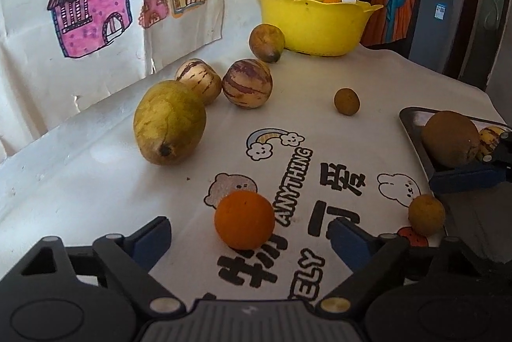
(1) If this image were projected onto a thin translucent screen, which side of the smooth round orange at (244,215) would the small brown fruit at (346,100) seem to be on, right or left, to someone standing behind the screen?
Solution: left
(2) If the small brown fruit at (346,100) were nudged away from the picture's centre line, which way would it travel, right or left?
Solution: right
(3) If the camera were focused on the small brown fruit at (346,100), would switching to the smooth round orange at (244,215) mean focusing nearer?
Solution: yes
